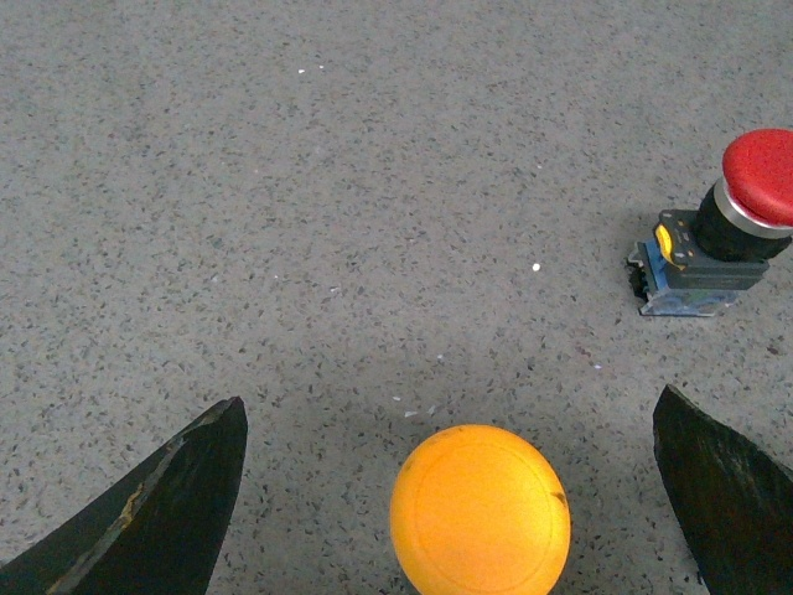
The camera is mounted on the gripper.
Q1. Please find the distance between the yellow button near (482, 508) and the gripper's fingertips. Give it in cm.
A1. ~2.1 centimetres

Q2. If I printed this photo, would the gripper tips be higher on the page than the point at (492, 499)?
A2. yes

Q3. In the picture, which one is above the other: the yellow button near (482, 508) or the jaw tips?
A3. the jaw tips

